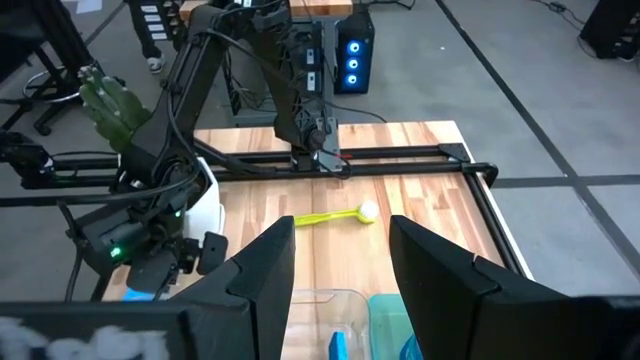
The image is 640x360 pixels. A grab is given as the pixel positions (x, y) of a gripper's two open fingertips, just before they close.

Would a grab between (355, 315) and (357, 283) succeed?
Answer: Yes

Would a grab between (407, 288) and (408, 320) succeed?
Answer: No

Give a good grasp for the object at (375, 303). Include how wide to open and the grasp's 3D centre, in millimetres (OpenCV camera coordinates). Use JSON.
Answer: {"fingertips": [[360, 328], [367, 287]], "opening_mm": 68, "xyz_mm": [72, 206, 519]}

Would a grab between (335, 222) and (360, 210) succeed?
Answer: No

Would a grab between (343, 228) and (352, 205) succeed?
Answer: Yes

